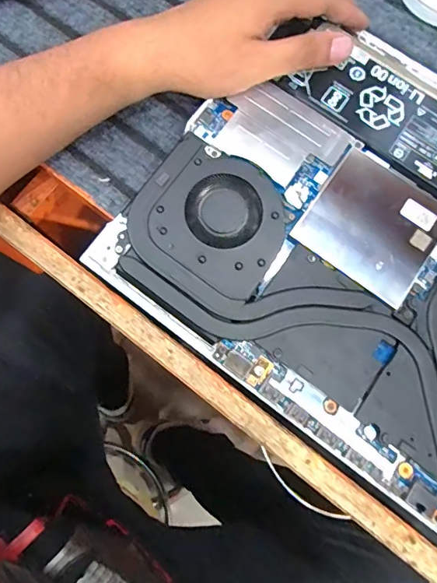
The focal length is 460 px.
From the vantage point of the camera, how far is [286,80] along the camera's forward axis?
0.301 meters

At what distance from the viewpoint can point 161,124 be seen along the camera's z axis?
315 millimetres

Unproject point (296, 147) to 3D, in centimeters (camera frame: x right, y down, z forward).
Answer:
(5.1, -9.6, 29.6)

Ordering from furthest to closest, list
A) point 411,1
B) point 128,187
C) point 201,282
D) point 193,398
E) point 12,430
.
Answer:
point 193,398 → point 12,430 → point 411,1 → point 128,187 → point 201,282

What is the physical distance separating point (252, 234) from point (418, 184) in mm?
117

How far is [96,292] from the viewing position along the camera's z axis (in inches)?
11.78

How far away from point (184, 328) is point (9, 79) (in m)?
0.182

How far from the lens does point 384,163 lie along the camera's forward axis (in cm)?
30.2

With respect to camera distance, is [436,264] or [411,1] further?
[411,1]

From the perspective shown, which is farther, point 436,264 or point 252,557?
point 252,557

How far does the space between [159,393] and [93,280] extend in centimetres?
76.0

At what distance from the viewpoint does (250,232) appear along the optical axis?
283 millimetres

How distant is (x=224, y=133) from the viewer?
11.61 inches

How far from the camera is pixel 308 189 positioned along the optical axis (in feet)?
0.972

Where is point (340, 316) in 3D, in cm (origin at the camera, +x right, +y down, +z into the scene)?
(7.3, 1.4, 28.2)

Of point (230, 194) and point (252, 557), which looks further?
point (252, 557)

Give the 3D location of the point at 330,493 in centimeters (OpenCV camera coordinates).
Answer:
(6.6, 11.9, 29.4)

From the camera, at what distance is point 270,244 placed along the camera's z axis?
0.934ft

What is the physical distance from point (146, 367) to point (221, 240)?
767 millimetres

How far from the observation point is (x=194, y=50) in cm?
26.5

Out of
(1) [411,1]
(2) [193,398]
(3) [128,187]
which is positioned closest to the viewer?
(3) [128,187]

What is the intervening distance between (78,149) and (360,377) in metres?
0.235
